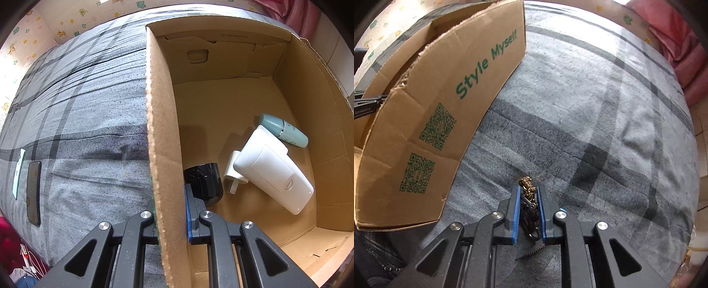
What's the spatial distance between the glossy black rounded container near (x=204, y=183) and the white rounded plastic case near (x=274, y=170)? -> roughly 2.7 inches
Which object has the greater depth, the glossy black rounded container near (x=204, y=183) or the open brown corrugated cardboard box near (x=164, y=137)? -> the glossy black rounded container
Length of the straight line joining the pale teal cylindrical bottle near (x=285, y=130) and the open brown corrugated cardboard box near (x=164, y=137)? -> roughly 6.6 inches
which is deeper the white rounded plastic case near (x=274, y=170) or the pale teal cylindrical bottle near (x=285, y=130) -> the pale teal cylindrical bottle
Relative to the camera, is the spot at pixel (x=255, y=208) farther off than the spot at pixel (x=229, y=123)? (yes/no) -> no
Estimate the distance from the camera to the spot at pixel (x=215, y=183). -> roughly 5.0 inches
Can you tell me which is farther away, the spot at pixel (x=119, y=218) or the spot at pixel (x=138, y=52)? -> the spot at pixel (x=138, y=52)
